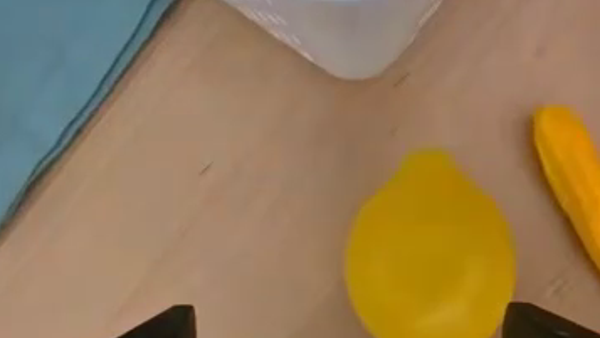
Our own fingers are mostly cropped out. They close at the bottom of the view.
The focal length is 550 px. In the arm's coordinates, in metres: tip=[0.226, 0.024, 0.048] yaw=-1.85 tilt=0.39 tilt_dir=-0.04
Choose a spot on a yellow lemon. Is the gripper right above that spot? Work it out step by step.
Yellow lemon: pixel (427, 256)
Where the gripper would land: (338, 303)
Gap right in the picture ≈ 0.022 m
Gap up in the picture ≈ 0.015 m
Picture right, in the arm's axes = (cos(yaw), sin(yaw)) = (cos(-1.85), sin(-1.85)) = (-0.276, -0.961)
Picture up, in the arm's axes = (-sin(yaw), cos(yaw)) = (0.961, -0.276)
Move = gap right × picture right + gap up × picture up = 0.022 × (-0.276, -0.961) + 0.015 × (0.961, -0.276) = (0.008, -0.025) m
New position = tip + move = (0.226, 0.024) + (0.008, -0.025) = (0.234, -0.001) m
Distance to move = √(0.008² + (-0.025)²) = 0.026 m
Lined up (within 0.02 m)? 0.026 ≥ 0.02, so no
